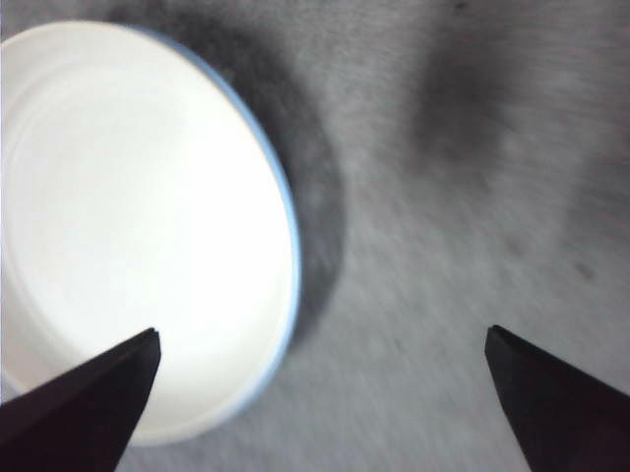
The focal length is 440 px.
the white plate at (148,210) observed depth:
8.5in
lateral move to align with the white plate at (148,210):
3.4in left
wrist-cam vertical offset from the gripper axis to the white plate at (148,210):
0.2in up
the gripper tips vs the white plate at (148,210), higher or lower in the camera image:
lower
